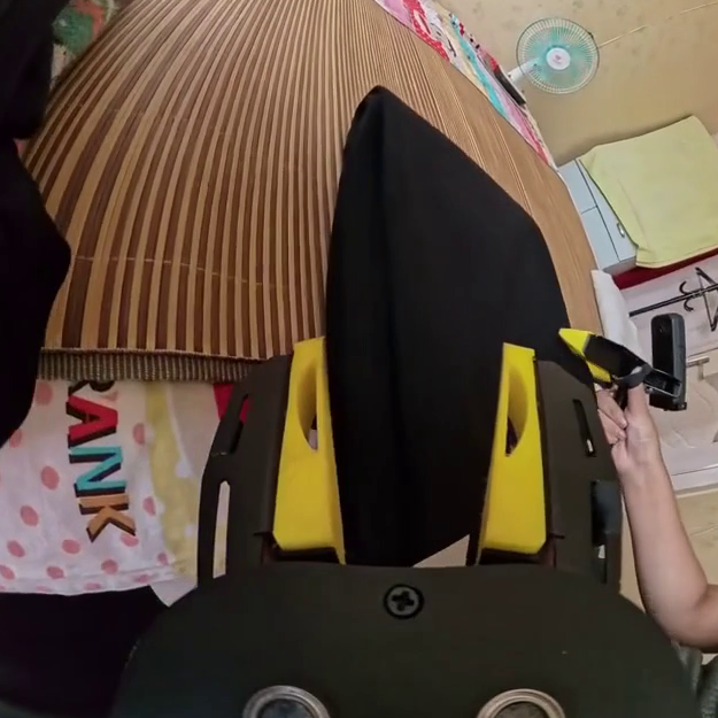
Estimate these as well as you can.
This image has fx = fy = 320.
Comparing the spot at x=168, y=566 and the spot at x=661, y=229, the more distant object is the spot at x=661, y=229.
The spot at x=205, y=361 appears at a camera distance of 6.7 inches.
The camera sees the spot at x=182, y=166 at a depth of 7.0 inches.
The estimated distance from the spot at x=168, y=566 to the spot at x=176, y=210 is 8.3 inches.
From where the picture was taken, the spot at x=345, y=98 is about 12.4 inches away.
